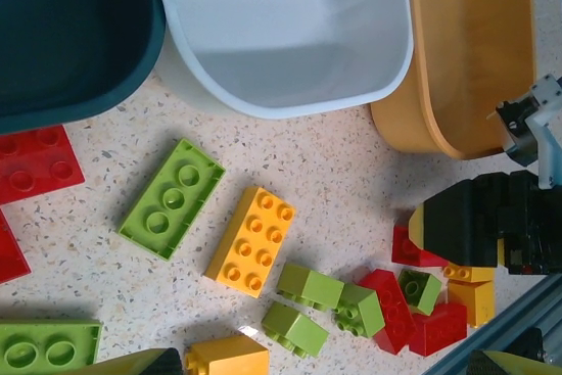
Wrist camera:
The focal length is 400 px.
The breadth of the lime green brick at (x=292, y=329) is about 2.4cm.
Along the camera's viewing axis, the red lego at (x=399, y=329) is 32.8cm out.
Comparing the orange tray at (x=474, y=36) and the lime green brick at (x=292, y=329), the more distant object is the orange tray.
Measured along its longest side, the lime green brick at (x=292, y=329) is about 4.3cm.
Going straight from the lime green brick at (x=292, y=329) to the orange tray at (x=474, y=36) covers 33.4cm.
